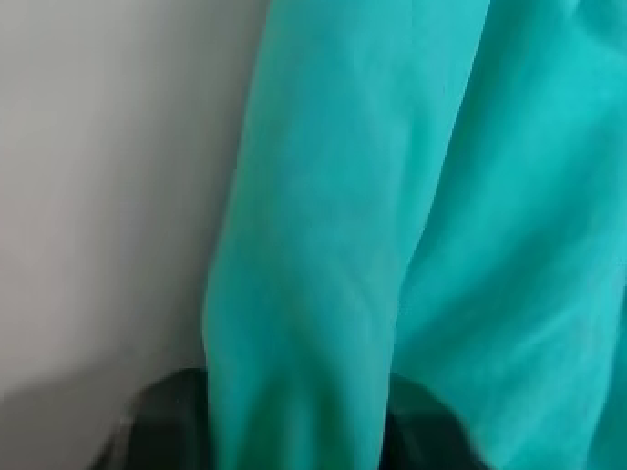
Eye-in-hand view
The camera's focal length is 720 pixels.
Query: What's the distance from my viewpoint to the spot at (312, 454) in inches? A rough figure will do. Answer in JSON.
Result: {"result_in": 3}
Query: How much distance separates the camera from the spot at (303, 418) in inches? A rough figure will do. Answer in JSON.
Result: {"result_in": 3}
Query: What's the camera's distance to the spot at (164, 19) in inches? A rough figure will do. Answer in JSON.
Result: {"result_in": 4}
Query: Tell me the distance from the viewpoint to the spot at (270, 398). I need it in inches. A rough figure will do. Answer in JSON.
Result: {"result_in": 3}
